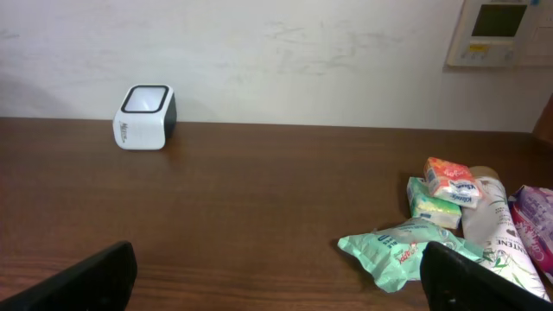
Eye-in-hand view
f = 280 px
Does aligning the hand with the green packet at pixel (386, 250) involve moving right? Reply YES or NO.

YES

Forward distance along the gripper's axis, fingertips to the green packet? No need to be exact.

133 mm

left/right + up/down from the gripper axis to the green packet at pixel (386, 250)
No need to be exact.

right: 107 mm; down: 122 mm

